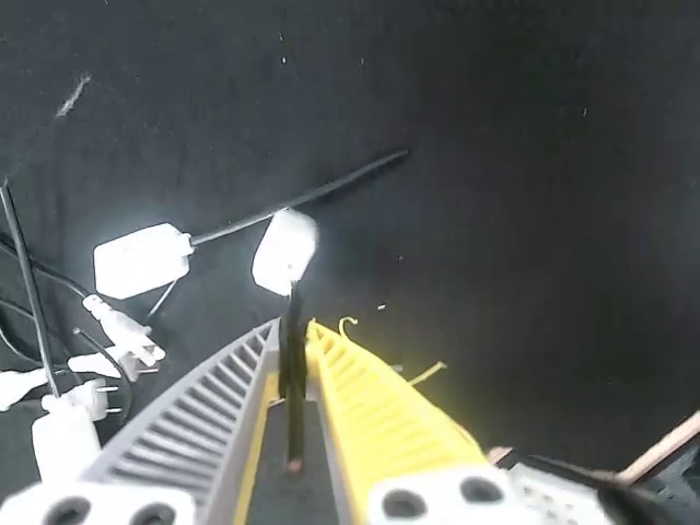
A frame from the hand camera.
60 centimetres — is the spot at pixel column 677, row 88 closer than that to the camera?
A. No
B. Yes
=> B
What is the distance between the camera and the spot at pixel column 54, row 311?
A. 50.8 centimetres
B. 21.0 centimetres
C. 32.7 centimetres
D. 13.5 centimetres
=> C
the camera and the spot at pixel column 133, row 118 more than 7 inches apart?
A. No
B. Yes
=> B
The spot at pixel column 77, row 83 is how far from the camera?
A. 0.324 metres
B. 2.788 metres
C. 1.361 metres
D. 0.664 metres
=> A
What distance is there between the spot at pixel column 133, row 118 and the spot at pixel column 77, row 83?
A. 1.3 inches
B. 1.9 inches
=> B
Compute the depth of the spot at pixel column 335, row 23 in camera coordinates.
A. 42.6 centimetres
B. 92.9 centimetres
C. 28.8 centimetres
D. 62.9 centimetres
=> C
